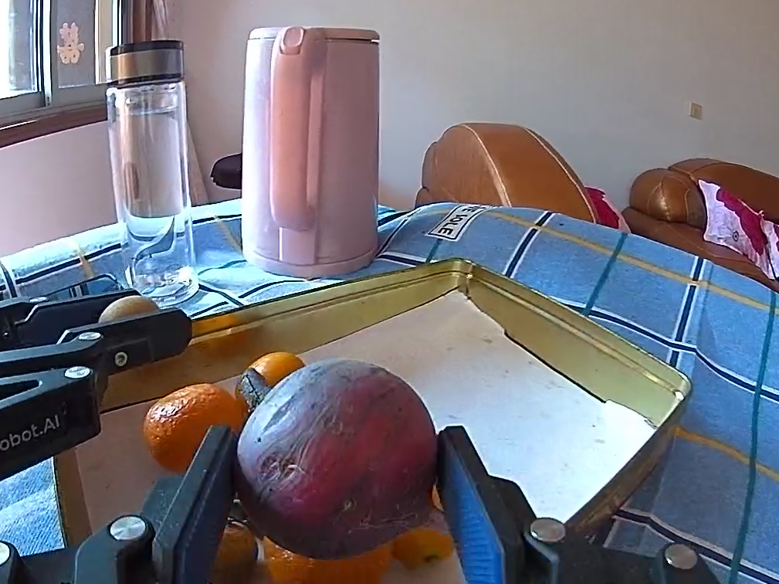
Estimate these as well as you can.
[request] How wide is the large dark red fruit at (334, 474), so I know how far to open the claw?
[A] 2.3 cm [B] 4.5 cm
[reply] B
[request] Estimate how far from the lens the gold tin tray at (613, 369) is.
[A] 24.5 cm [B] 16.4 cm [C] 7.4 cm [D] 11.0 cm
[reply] A
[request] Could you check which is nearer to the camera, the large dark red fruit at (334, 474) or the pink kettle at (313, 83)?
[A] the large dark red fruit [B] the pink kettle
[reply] A
